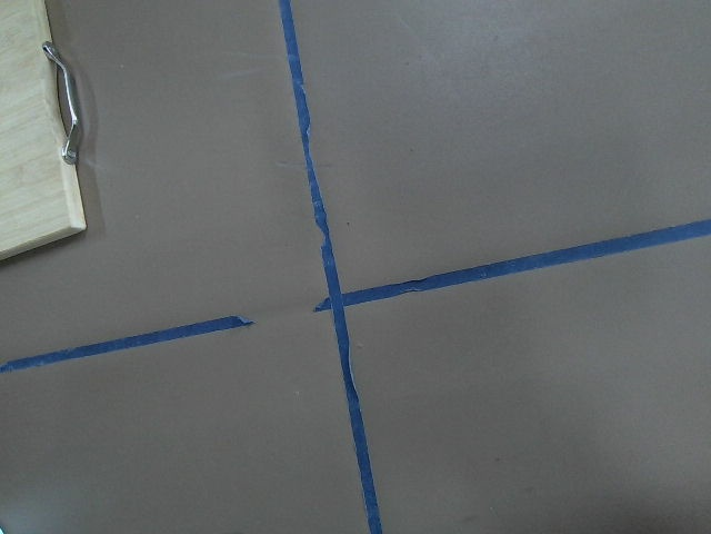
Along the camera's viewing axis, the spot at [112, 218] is 461 mm out.
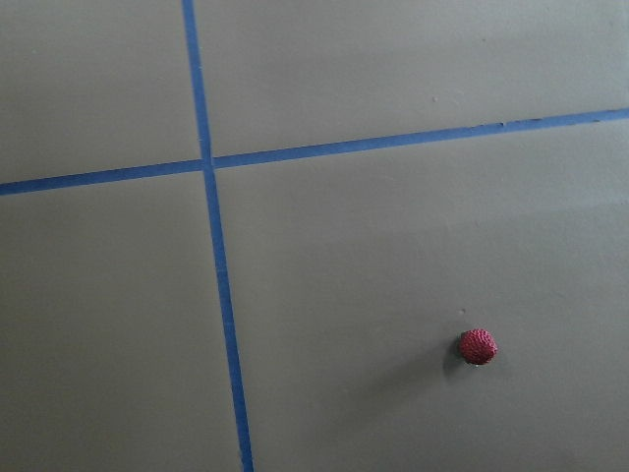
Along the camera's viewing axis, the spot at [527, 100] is 410 mm out.
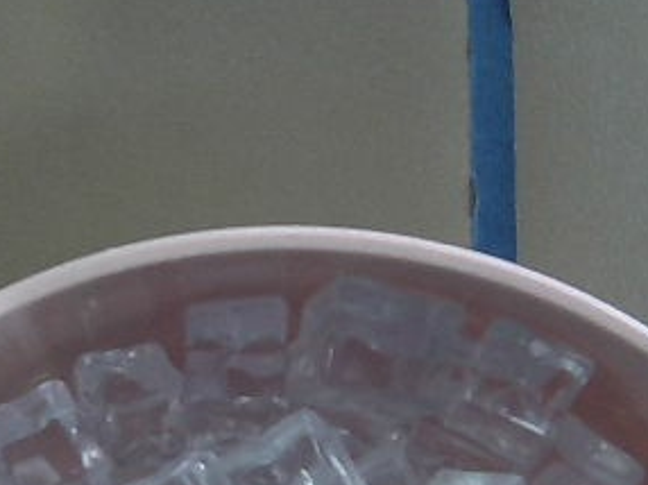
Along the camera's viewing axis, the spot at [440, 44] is 255 mm out.
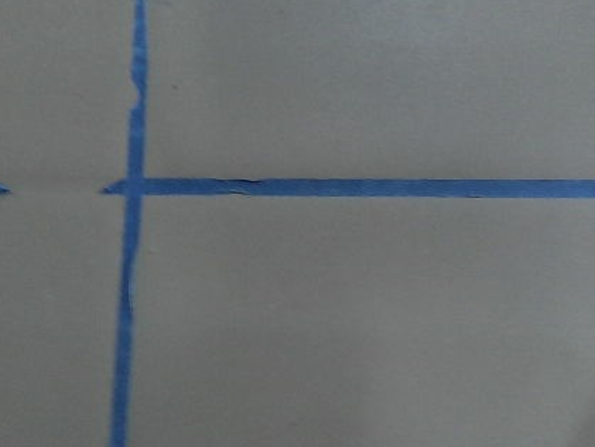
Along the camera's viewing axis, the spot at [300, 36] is 379 mm out.
